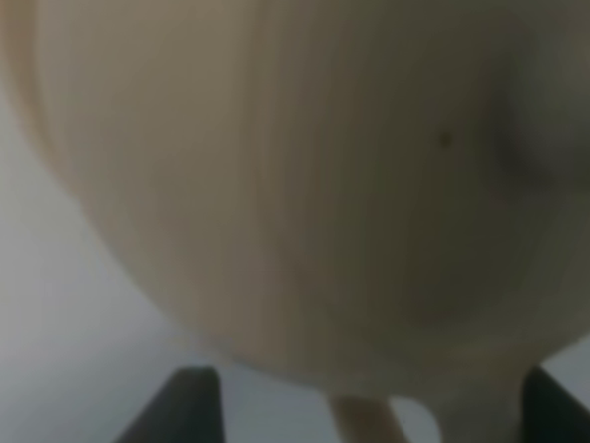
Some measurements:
farther target (the spot at pixel (x=188, y=384), the spot at pixel (x=24, y=162)): the spot at pixel (x=24, y=162)
the spot at pixel (x=3, y=351) depth (from camera): 15 cm
dist the spot at pixel (x=24, y=162) to the spot at pixel (x=67, y=295): 3 cm
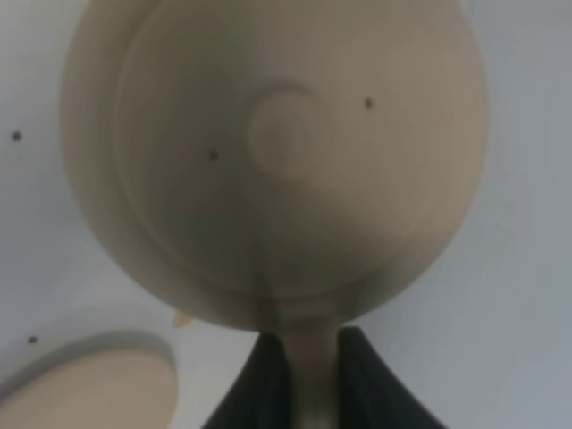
farther target (the spot at pixel (x=69, y=183), the spot at pixel (x=40, y=378)): the spot at pixel (x=40, y=378)
the wider flat tan disc at (x=90, y=389) depth (from camera): 25 cm
dist the spot at pixel (x=69, y=183) to the wider flat tan disc at (x=90, y=389): 11 cm
